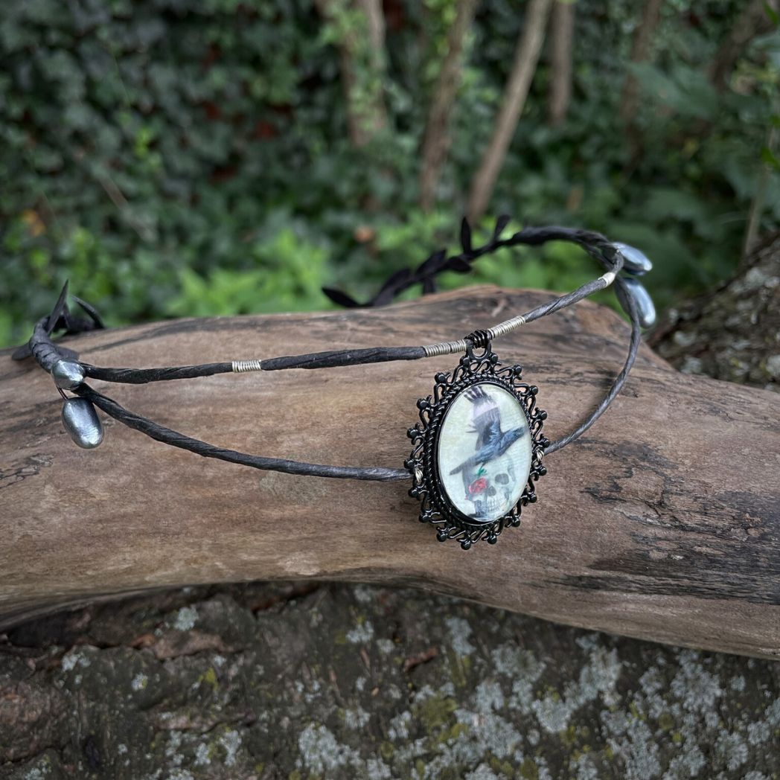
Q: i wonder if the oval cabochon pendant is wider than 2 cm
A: Yes.
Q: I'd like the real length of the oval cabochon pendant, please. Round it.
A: 6 cm.
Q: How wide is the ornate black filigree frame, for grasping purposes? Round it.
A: 4 cm.
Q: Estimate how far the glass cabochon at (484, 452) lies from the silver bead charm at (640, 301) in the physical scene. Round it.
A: 9 cm.
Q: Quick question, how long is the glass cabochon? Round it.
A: 4 cm.
